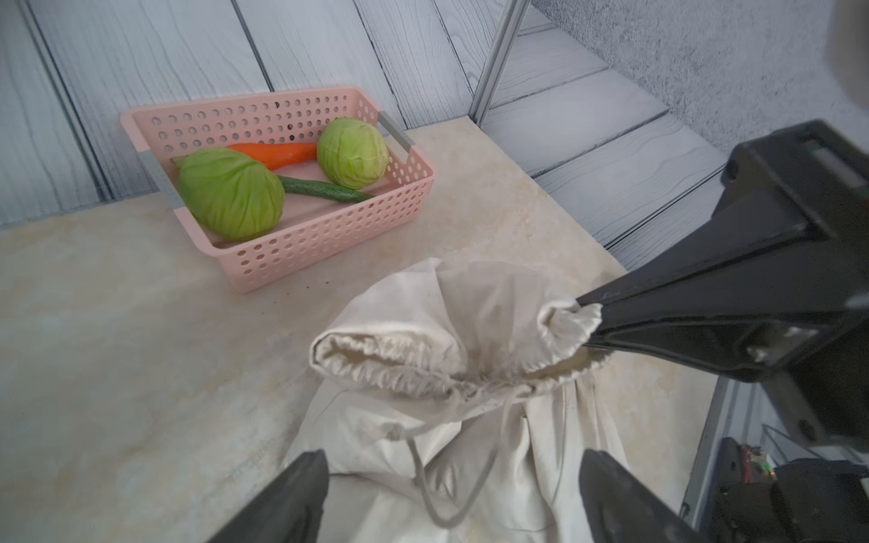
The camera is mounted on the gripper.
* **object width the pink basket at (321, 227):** 12 inches.
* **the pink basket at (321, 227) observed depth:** 13 inches.
